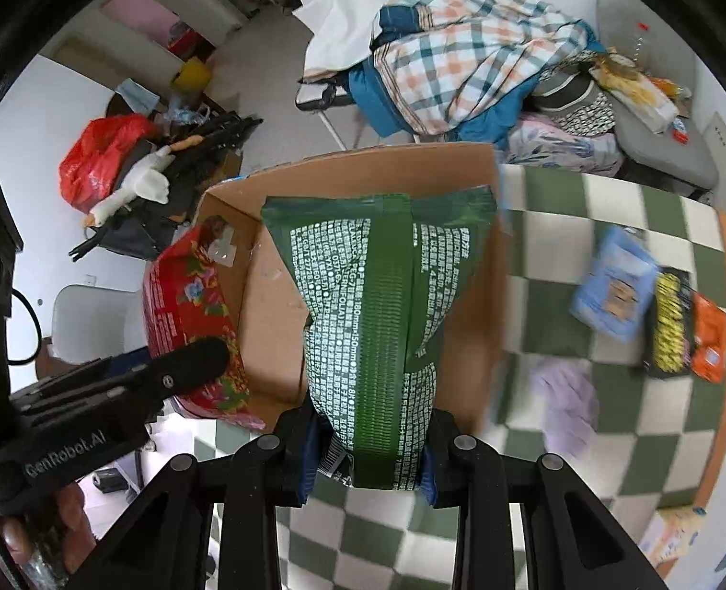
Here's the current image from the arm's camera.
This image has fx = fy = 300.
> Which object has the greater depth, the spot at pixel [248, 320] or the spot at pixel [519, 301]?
the spot at pixel [248, 320]
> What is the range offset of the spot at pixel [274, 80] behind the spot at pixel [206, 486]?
168.9 cm
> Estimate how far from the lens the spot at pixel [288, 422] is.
8.6 cm
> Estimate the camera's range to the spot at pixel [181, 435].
141.2 cm
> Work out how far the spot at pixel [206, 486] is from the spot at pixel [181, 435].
190.0 cm
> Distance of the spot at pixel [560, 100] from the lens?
52.2 cm
